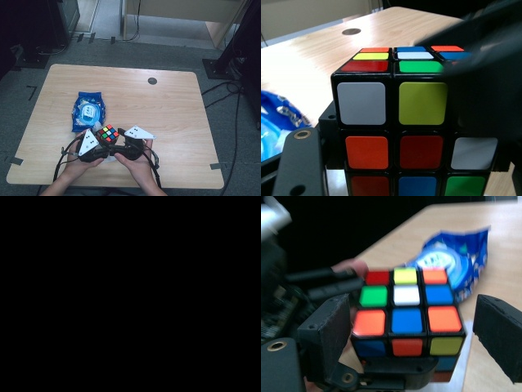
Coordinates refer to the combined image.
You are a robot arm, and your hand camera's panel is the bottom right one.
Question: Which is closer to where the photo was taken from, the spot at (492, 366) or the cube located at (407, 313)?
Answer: cube located at (407, 313)

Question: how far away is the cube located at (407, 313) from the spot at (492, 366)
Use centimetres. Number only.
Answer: 12.9

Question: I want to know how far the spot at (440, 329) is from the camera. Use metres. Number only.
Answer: 0.091

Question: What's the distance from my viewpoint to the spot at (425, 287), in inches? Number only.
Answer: 4.6

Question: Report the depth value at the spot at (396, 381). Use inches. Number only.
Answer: 3.7

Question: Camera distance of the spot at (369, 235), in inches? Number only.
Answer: 35.9

